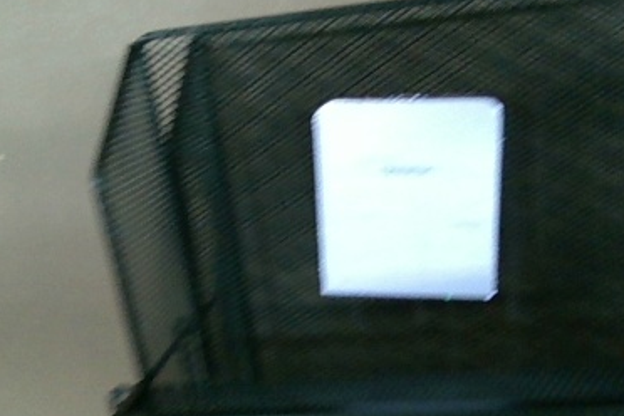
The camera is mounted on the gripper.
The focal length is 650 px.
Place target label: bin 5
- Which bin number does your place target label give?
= Bin 5
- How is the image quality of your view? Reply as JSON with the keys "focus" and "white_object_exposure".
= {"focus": "blurry", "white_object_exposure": "overexposed"}
- How much jaw opening does the object at x=408, y=197 require, in centimetres? Just the number.
= 8
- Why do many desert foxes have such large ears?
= Their large ears help them shed body heat and hear prey moving under the sand.
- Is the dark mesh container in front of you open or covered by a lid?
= It is open, with no lid covering it.
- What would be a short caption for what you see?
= Bright white rectangle against dark mesh
